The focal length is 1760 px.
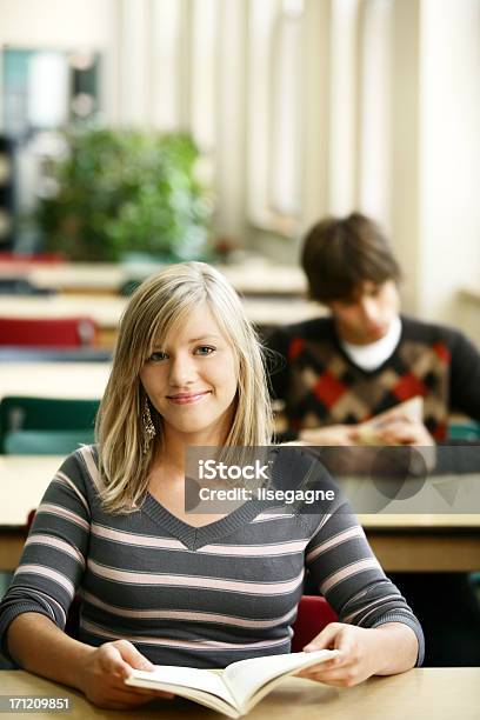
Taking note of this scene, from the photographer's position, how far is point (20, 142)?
19.3 m

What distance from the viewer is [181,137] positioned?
12193 mm

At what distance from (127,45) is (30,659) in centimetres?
1806

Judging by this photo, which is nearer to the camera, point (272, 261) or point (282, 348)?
point (282, 348)

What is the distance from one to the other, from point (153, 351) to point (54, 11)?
61.3 ft

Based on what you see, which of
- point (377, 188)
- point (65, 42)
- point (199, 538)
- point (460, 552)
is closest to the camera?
point (199, 538)

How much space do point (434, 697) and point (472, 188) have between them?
5866 millimetres

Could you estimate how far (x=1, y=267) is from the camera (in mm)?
10514

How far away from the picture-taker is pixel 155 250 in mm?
10659

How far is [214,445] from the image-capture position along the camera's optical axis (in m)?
1.60

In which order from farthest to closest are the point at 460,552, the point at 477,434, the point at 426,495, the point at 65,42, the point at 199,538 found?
the point at 65,42 → the point at 477,434 → the point at 460,552 → the point at 199,538 → the point at 426,495

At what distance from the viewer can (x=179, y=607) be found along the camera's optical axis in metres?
1.84

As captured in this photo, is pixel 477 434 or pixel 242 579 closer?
pixel 242 579

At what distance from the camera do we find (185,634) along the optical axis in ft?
6.08

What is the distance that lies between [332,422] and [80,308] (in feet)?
11.7

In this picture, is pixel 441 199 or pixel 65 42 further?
pixel 65 42

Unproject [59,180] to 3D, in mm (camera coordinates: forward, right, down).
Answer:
(11665, -1199, -1192)

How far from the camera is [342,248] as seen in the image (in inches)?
143

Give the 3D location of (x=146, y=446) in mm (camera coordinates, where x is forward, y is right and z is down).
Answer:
(1884, -100, 93)

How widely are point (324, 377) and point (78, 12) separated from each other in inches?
648

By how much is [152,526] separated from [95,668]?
0.24 m

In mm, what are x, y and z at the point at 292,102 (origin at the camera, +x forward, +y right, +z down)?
(13085, 390, -1915)

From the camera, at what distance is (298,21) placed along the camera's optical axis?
12.5 meters
